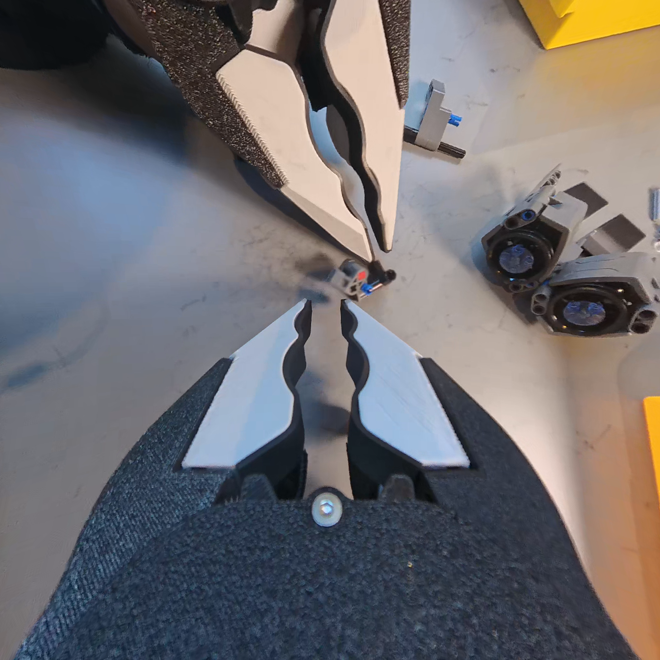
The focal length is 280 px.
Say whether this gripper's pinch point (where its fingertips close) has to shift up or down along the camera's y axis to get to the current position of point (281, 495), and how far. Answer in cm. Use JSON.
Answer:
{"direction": "down", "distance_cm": 10.0}

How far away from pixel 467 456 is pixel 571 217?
5.28 inches

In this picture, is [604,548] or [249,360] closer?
[249,360]

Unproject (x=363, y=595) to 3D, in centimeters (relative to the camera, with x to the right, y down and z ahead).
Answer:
(0.5, 4.0, 4.2)

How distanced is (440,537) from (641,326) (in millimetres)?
162

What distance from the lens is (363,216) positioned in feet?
0.572

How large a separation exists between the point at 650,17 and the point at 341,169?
276 millimetres

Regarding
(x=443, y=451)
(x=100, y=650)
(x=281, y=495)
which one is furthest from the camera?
(x=281, y=495)

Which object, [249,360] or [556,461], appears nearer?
[249,360]

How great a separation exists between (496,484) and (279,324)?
8.5 centimetres

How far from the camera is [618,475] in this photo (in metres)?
0.161

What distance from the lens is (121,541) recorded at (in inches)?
1.98

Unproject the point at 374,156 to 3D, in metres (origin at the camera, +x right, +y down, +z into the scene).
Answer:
(0.020, -0.078, 0.125)

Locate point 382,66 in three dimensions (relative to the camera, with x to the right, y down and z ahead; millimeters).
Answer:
(21, -104, 109)

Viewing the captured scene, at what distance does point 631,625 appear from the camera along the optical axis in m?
0.147

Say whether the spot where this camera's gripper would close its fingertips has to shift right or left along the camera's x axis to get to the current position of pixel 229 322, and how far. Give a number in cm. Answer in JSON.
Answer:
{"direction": "left", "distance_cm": 5.7}

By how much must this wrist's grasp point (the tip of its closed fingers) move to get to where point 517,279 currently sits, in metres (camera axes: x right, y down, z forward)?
(0.104, -0.014, 0.001)

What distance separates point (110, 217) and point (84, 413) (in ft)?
0.354

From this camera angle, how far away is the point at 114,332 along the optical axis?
0.487 feet

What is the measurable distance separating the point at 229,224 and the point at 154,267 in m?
0.049

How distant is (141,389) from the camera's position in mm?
145

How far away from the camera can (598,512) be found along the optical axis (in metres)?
0.156

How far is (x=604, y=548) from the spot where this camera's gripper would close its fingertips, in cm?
20.3

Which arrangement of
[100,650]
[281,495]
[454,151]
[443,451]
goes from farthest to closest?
[454,151]
[281,495]
[443,451]
[100,650]

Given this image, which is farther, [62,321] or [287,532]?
[62,321]

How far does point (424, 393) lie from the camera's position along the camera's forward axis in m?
0.082

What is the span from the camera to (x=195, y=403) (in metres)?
0.078
